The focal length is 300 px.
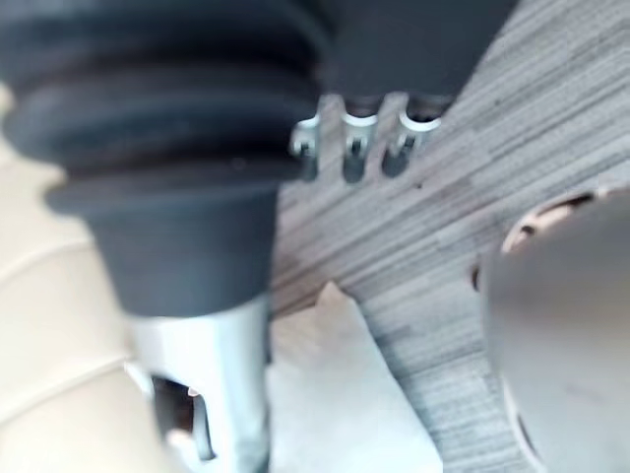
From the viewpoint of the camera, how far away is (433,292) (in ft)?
1.69

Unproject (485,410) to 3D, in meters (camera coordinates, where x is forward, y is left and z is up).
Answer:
(0.470, -0.289, -0.264)

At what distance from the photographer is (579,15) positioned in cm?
43.8

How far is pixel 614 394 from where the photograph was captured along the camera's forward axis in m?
0.15

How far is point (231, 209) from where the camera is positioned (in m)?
0.06

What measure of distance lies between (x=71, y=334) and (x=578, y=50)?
84.6 cm

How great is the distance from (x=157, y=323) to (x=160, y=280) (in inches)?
0.90

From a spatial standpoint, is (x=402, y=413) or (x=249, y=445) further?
(x=402, y=413)

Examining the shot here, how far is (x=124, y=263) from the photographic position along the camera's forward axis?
0.219 ft

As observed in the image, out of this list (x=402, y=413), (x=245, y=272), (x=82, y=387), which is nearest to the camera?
(x=245, y=272)

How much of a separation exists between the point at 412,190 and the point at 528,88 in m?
0.23

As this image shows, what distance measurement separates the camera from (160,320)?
105 millimetres

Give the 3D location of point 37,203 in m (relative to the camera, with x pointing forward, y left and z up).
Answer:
(0.446, 0.407, 0.065)

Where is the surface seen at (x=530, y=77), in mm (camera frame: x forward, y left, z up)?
(468, -360, 270)

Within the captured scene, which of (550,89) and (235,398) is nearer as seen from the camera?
(235,398)

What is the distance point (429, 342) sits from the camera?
1.686ft

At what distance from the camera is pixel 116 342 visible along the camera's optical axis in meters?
0.40

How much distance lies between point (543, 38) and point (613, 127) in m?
0.18

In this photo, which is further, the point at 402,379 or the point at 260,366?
the point at 402,379

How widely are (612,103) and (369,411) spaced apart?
1.889 feet

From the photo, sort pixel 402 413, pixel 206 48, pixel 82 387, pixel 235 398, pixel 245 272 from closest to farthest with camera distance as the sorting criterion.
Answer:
pixel 206 48 < pixel 245 272 < pixel 235 398 < pixel 82 387 < pixel 402 413

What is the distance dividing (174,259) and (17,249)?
1.827ft

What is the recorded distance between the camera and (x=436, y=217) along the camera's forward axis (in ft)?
1.71
